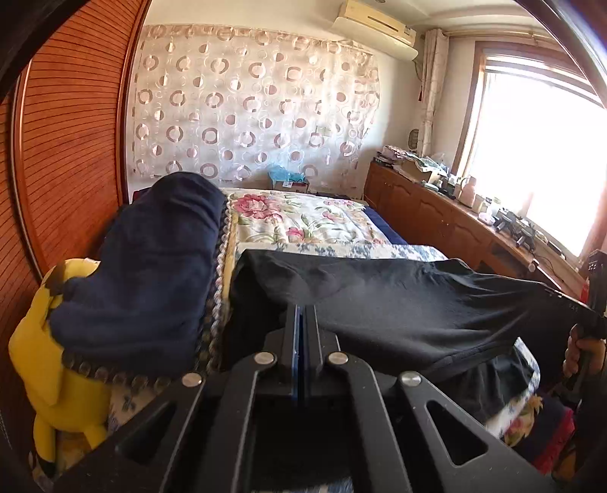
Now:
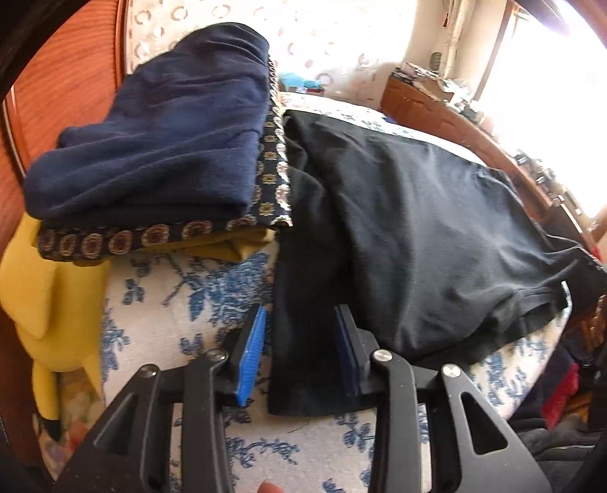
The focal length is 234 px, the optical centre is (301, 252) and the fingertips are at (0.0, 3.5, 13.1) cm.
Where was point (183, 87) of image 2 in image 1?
[151, 257]
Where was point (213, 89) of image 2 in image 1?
[172, 265]
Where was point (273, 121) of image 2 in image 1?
[214, 297]
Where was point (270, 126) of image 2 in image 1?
[210, 304]
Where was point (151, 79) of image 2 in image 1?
[129, 238]
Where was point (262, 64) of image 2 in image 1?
[212, 229]
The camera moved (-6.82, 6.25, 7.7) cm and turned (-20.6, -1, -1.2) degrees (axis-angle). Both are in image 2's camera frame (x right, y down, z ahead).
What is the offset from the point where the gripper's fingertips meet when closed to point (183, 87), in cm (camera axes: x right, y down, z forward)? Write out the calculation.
In image 1: (151, 257)
Lens distortion: too large to triangulate
Depth by eye: about 14.4 cm
Right of the camera: about -10.1 cm
Down from the camera: about -14.1 cm
From the fingertips = (right, down, depth) - fingertips = (-10.1, -14.1, 14.4) - (0.0, 3.5, 13.1) = (-10.1, -17.6, 1.3) cm
Between the fingers? no
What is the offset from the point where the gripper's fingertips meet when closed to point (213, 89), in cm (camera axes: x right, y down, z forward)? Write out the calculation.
In image 1: (172, 265)
Lens distortion: too large to triangulate
Depth by eye: about 14.7 cm
Right of the camera: about -7.2 cm
Down from the camera: about -13.3 cm
From the fingertips = (right, down, depth) - fingertips = (-7.2, -13.3, 14.7) - (0.0, 3.5, 13.1) = (-7.2, -16.8, 1.6) cm
Between the fingers? no
